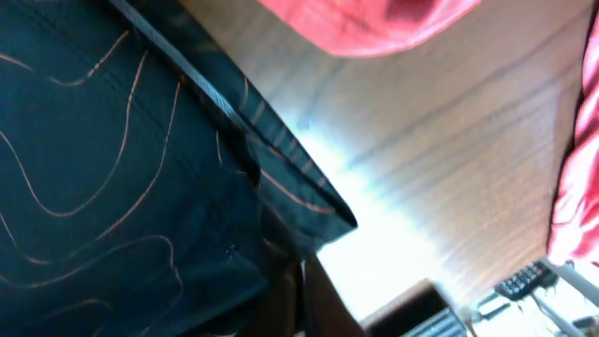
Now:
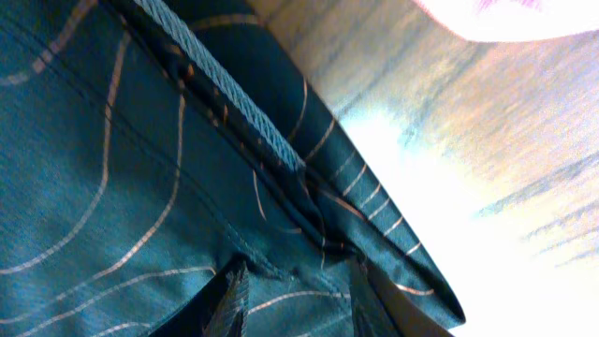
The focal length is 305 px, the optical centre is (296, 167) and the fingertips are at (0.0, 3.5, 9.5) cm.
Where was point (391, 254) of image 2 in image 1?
[307, 186]
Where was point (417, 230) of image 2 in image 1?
[322, 170]
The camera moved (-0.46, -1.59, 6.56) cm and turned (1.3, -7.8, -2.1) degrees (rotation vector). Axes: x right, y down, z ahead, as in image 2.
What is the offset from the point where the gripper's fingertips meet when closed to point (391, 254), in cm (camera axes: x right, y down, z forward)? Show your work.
In image 1: (307, 186)
Lens distortion: small
Corrected for the turn = (307, 186) rotated by (-1.3, 7.8, 2.1) degrees = (348, 194)
Shift in y = 194 - 254 = -60 px
Pixels from centre = 194 - 167 = 27 px
Depth = (focal length · move down - pixels from centre · move ahead) / shift = (305 · (-1.59) - 27 · 6.56) / (-60) = (-484.95 - 177.12) / (-60) = -662.07 / (-60) = 11.0 cm
Right of the camera = (x - centre x) · depth / focal length = (391 - 296) · 11.0 / 305 = 3.4 cm
Down from the camera = (y - centre y) · depth / focal length = (254 - 167) · 11.0 / 305 = 3.1 cm
From the fingertips = (right, down, depth) - fingertips = (3.4, 3.1, 11.0) - (0.0, 3.5, 9.5) = (3.4, -0.4, 1.5) cm
Would the fingertips close on that exact spot? no
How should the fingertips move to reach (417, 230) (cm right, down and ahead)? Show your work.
In image 1: (322, 170)
Lens distortion: small
Corrected for the turn = (322, 170) rotated by (-1.3, 7.8, 2.1) degrees = (364, 179)
Shift in x = 364 - 417 = -53 px
Pixels from centre = 364 - 296 = 68 px
Depth = (focal length · move right - pixels from centre · move ahead) / shift = (305 · (-0.46) - 68 · 6.56) / (-53) = (-140.3 - 446.08) / (-53) = -586.38 / (-53) = 11.1 cm
Right of the camera = (x - centre x) · depth / focal length = (417 - 296) · 11.1 / 305 = 4.4 cm
Down from the camera = (y - centre y) · depth / focal length = (230 - 167) · 11.1 / 305 = 2.3 cm
From the fingertips = (right, down, depth) - fingertips = (4.4, 2.3, 11.1) - (0.0, 3.5, 9.5) = (4.4, -1.2, 1.6) cm
Would the fingertips close on that exact spot? no
